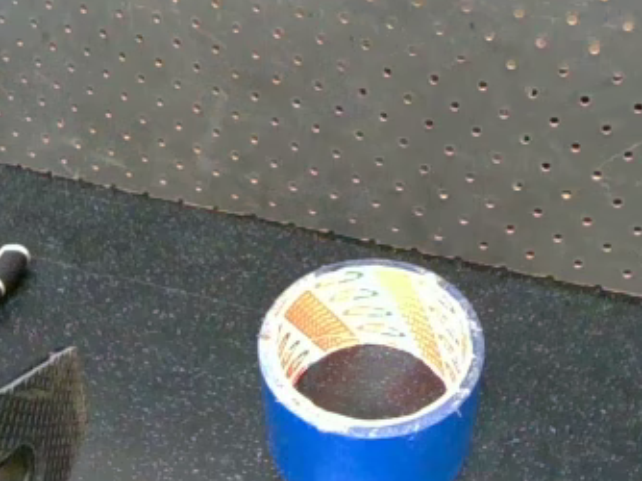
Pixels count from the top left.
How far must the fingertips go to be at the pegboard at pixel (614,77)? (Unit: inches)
10.0 inches
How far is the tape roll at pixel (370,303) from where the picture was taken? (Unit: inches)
10.7 inches
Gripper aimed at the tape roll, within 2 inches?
No
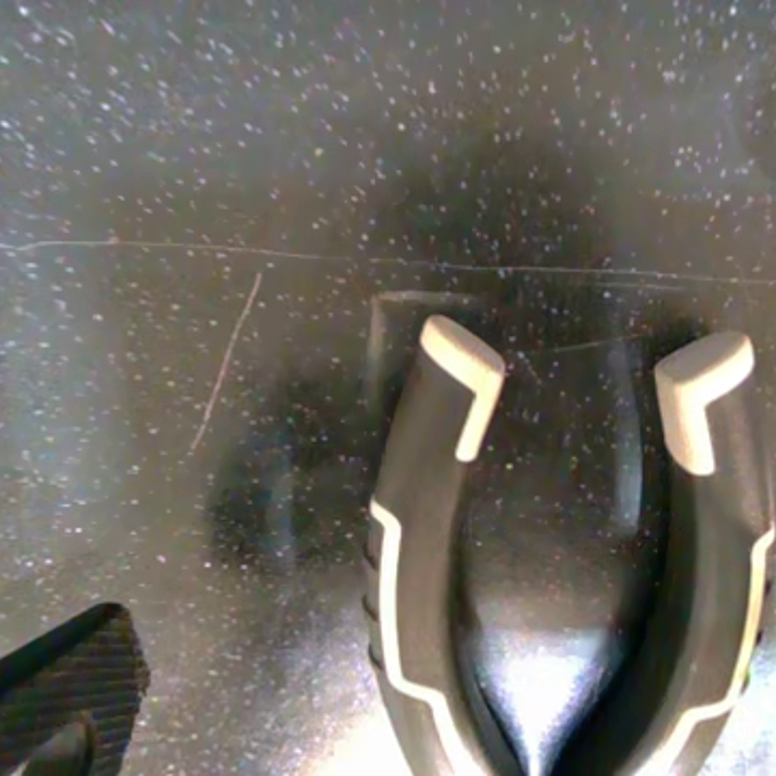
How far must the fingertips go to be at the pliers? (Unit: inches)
1.3 inches
